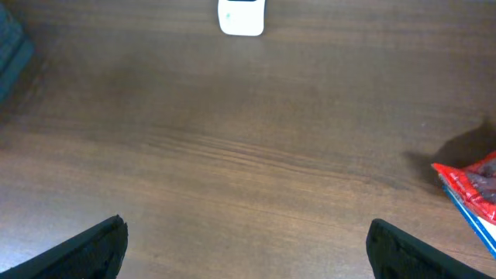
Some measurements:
[INFO] measured fingertip distance to the red snack packet at 470,180: 358 mm
